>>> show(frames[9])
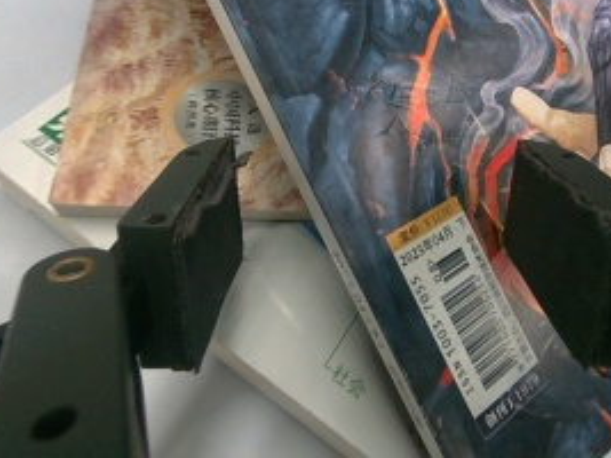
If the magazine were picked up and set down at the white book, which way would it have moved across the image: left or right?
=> Left
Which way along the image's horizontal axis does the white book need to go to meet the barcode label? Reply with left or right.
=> Right
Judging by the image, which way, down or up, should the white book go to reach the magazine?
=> Up
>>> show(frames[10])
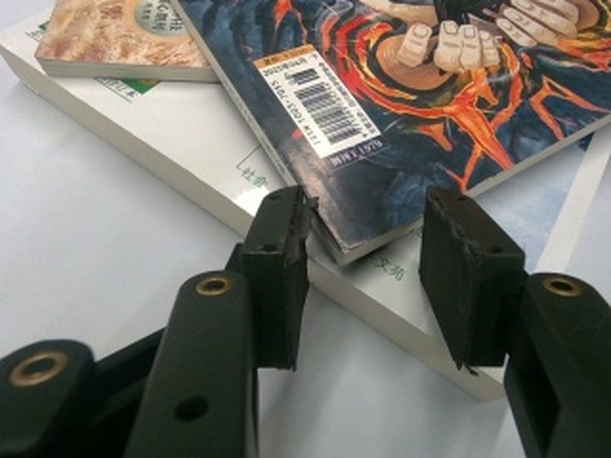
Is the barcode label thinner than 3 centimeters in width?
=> Yes
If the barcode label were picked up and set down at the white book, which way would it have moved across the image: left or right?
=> Left
